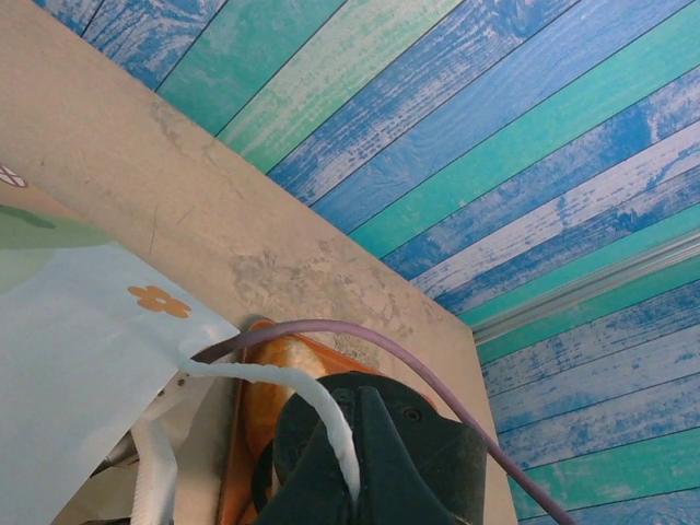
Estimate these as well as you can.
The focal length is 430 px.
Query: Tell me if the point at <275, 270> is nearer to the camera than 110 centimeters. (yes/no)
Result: Yes
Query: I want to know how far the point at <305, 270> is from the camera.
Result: The point at <305, 270> sits about 60.9 centimeters away.
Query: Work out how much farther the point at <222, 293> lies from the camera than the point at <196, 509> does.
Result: The point at <222, 293> sits 12.9 centimeters further back.
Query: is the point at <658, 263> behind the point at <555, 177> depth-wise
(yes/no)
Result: Yes
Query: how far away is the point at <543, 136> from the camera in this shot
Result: Depth: 64.9 centimeters.
